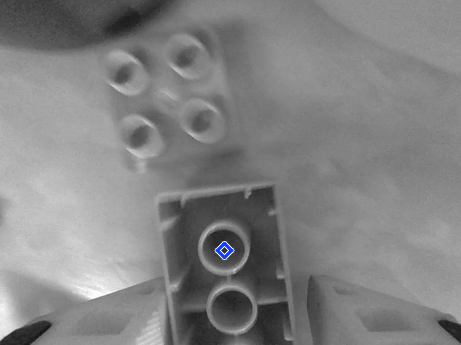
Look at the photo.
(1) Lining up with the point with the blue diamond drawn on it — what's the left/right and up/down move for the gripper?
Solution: Left: 0.006 m, then up: 0.017 m.
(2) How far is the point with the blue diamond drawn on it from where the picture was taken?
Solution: 0.084 m.
